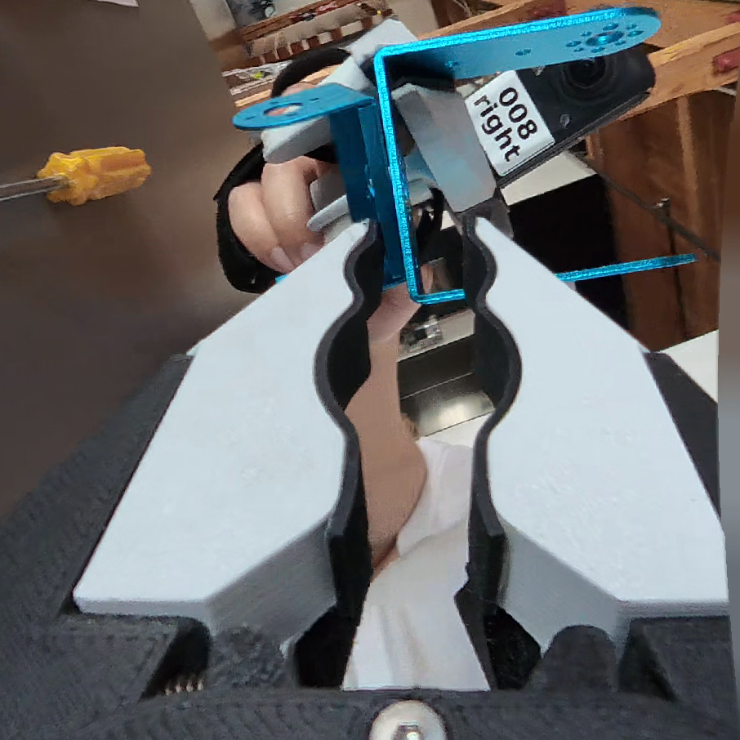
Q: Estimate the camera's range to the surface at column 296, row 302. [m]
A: roughly 0.107 m
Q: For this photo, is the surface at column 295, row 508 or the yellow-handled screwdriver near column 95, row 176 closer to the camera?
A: the surface at column 295, row 508
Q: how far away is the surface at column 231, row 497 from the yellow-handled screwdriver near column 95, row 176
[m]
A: roughly 0.182 m
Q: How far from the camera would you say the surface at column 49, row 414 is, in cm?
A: roughly 18.6 cm
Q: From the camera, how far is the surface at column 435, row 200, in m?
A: roughly 0.228 m
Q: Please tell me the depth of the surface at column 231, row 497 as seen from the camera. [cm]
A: roughly 7.9 cm
